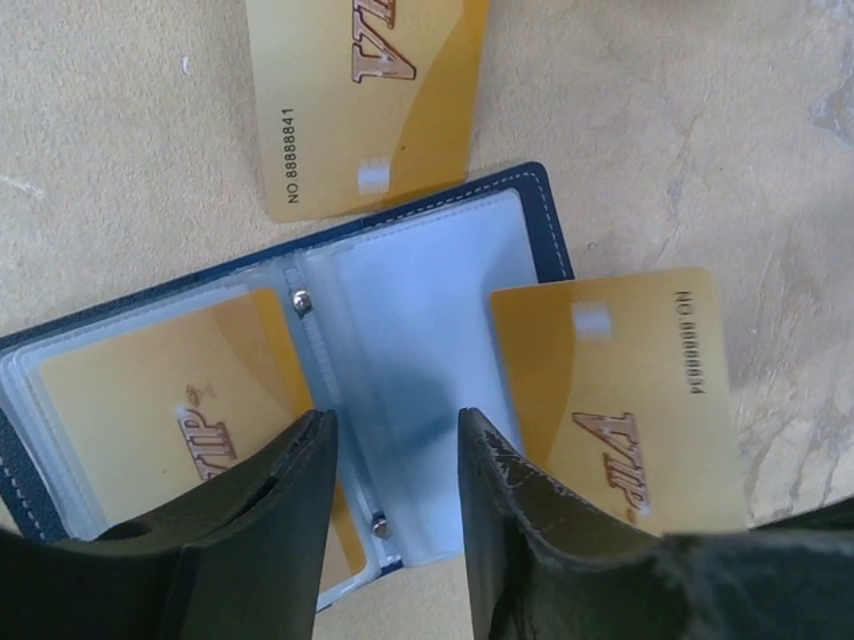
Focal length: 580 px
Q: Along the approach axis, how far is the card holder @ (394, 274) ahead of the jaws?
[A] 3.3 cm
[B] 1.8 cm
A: [A] 3.3 cm
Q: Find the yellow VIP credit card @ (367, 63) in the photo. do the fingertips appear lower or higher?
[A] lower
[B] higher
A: [A] lower
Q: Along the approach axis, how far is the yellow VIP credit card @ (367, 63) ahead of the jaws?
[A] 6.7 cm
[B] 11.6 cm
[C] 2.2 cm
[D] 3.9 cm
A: [A] 6.7 cm
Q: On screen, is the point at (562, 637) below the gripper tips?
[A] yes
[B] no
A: [A] yes
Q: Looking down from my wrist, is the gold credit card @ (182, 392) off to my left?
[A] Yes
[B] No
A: [A] Yes
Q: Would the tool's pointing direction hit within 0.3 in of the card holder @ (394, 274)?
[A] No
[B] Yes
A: [A] No
